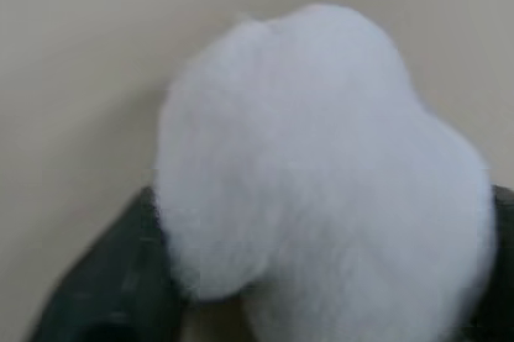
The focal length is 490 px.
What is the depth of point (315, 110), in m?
0.071
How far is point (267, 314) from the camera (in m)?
0.074
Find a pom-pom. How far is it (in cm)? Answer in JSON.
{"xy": [316, 194], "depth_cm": 6.7}
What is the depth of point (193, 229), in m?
0.072
